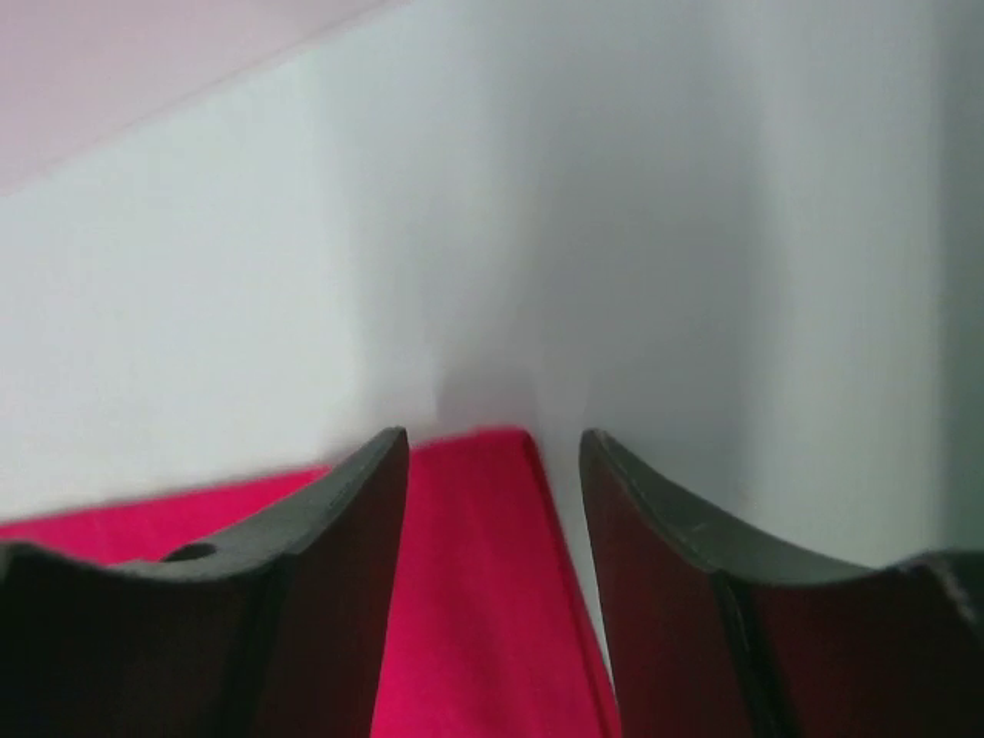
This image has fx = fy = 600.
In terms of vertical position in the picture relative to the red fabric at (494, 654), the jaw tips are further up.
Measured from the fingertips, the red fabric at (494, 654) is 64 millimetres away.
